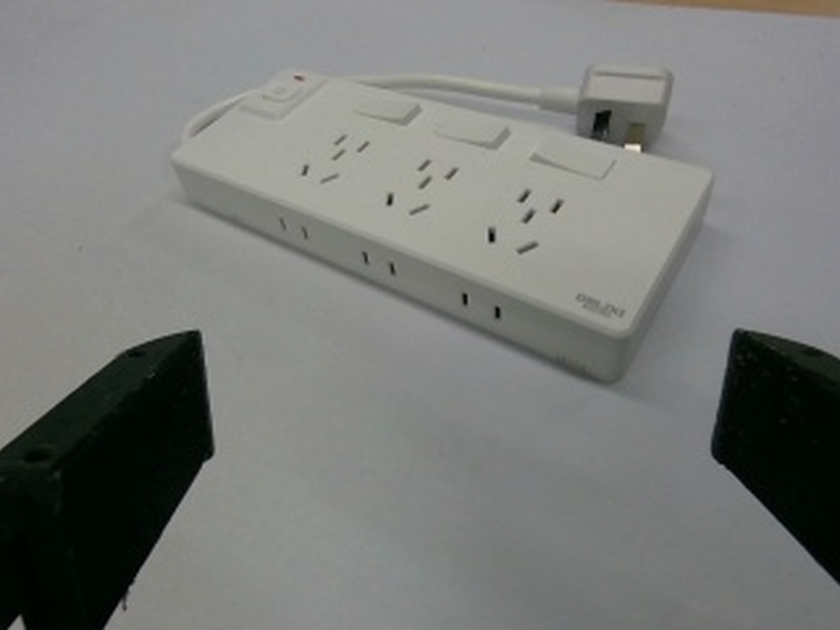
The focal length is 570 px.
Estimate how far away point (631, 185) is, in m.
0.202
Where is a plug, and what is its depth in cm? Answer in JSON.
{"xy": [628, 90], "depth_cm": 22.8}
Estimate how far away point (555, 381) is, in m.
0.185
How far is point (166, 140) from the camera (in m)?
0.313
